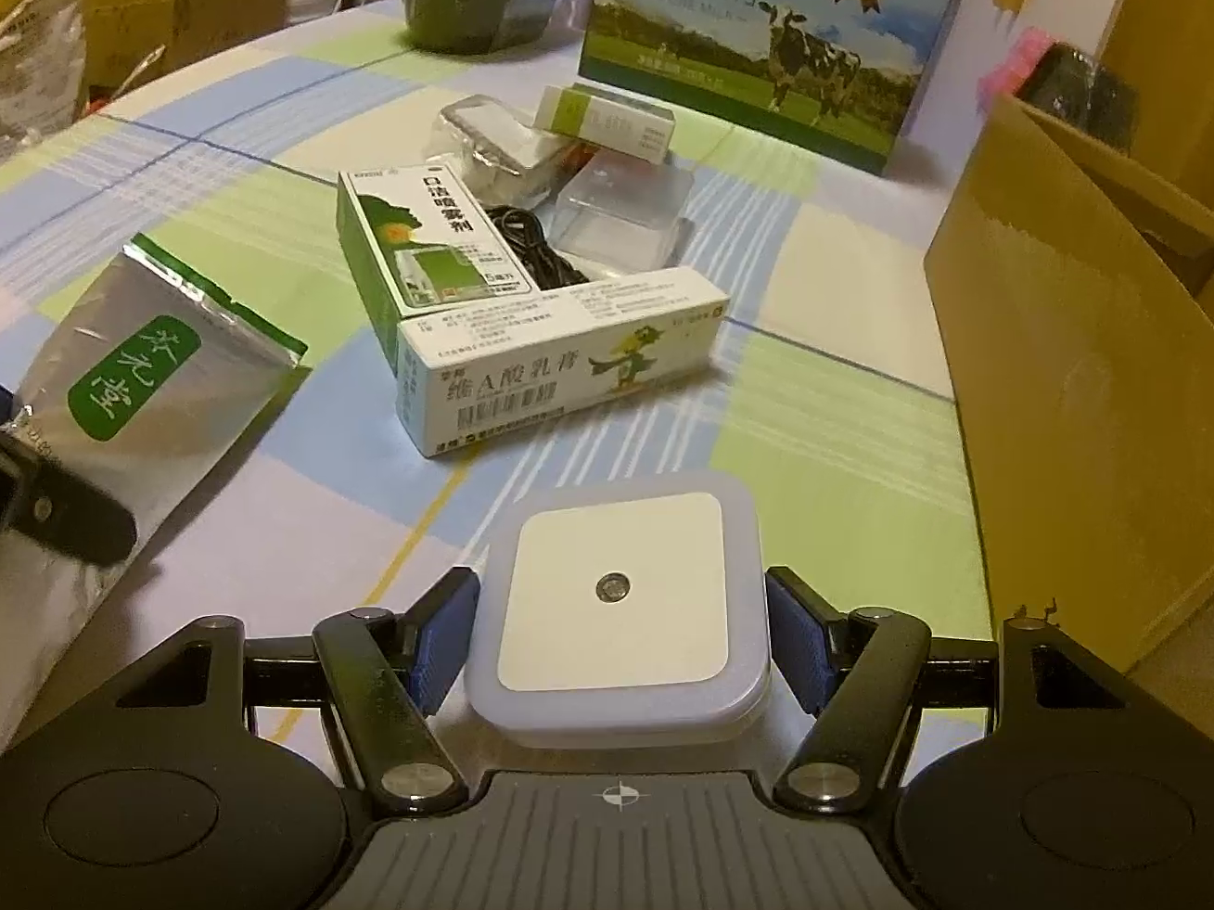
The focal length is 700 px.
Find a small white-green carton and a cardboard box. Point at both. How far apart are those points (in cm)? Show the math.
Small white-green carton: at (479, 369), depth ~ 20.8 cm
Cardboard box: at (784, 18), depth ~ 46.4 cm
Offset across the image ~ 33.9 cm
Depth offset = 46.4 - 20.8 = 25.6 cm
Distance = sqrt(offset across the image**2 + depth offset**2) = sqrt(33.9**2 + 25.6**2) = 42.5 cm
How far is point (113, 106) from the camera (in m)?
0.38
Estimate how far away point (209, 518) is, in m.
0.18
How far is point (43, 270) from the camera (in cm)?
24.1
